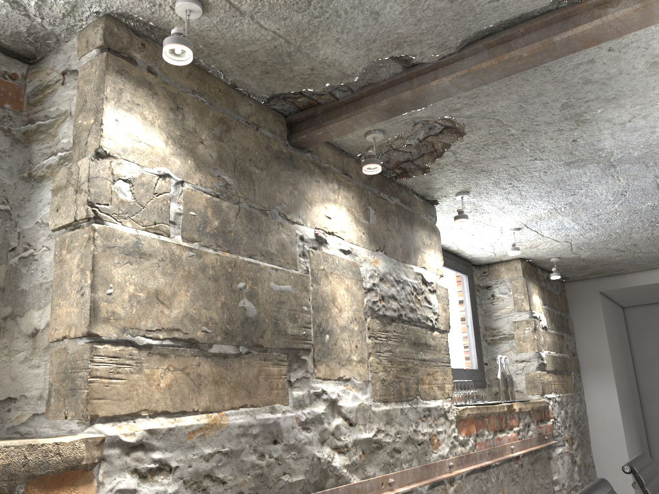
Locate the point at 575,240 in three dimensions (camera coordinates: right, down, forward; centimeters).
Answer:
(174, -5, 403)

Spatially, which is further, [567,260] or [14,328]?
[567,260]

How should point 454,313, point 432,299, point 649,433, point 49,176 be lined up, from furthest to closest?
point 649,433
point 454,313
point 432,299
point 49,176

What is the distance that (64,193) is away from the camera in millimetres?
1414

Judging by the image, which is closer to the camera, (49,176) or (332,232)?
(49,176)

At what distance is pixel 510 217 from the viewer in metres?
3.45

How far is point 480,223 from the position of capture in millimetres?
3539

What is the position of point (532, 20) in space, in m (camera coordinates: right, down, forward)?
(0.59, -0.66, 1.66)

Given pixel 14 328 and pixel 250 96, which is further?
pixel 250 96

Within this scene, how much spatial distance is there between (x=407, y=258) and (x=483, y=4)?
1.37 metres

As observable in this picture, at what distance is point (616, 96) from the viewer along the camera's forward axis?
2.09m

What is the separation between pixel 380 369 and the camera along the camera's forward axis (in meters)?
2.32

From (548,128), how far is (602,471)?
3986mm

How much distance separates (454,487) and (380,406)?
2.42 feet

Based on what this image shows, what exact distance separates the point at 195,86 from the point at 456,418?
200 cm

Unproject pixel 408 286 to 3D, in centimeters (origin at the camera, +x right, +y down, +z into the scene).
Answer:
(37, 18, 264)

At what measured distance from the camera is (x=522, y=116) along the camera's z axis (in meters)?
2.21

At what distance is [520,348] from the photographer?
14.3 ft

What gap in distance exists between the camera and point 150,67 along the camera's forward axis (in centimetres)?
160

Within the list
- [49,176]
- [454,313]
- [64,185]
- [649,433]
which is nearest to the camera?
[64,185]

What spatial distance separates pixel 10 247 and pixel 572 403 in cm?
456

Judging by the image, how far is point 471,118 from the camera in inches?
86.7

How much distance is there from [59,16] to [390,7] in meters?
0.90
